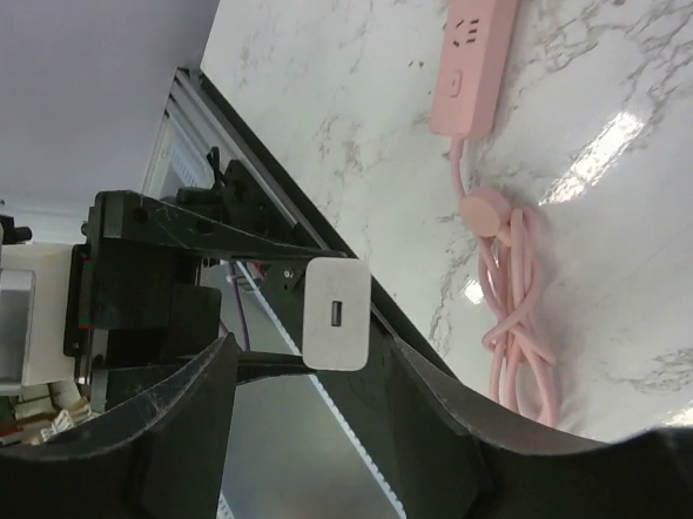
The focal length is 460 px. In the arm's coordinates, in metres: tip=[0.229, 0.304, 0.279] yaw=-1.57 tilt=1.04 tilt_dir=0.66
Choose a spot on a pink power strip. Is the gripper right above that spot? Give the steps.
Pink power strip: at (479, 24)
Where the gripper would land: (577, 281)
Offset right in the picture ≈ -0.061 m
Offset up in the picture ≈ 0.186 m
Picture right, in the arm's axes = (cos(yaw), sin(yaw)) = (cos(-1.57), sin(-1.57)) = (0.001, -1.000)
Picture up, in the arm's axes = (-sin(yaw), cos(yaw)) = (1.000, 0.001)
Move = offset right * picture right + offset up * picture up = -0.061 * (0.001, -1.000) + 0.186 * (1.000, 0.001) = (0.186, 0.061) m
New position = tip + move = (0.229, 0.304) + (0.186, 0.061) = (0.415, 0.365) m
Length of the move = sqrt(0.186^2 + 0.061^2) = 0.196 m
Lined up (within 0.02 m)? 0.196 >= 0.02, so no
